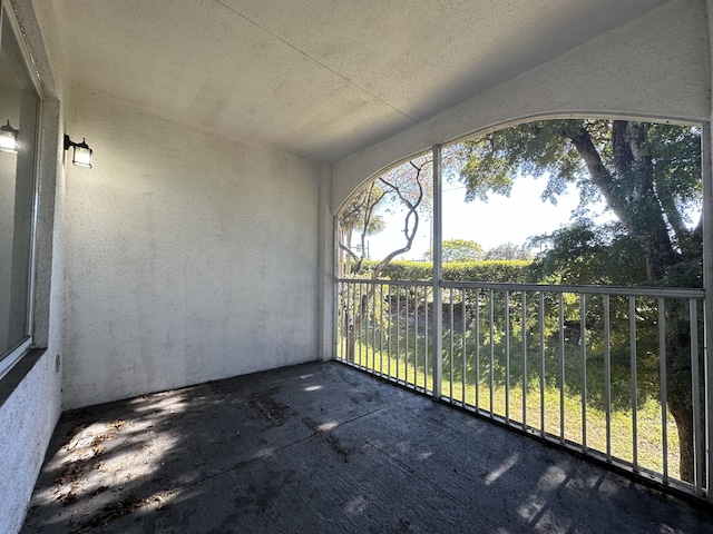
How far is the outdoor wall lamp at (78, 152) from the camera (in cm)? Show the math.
Endpoints: (64, 134), (91, 168)
Real span ≈ 34.2 cm
Apparent span = √((91 − 64)² + (168 − 134)²) = 43 px
Focal length ≈ 290 px
Depth = focal length × real span ÷ apparent span = 290 × 34.2 ÷ 43 = 230.7 cm
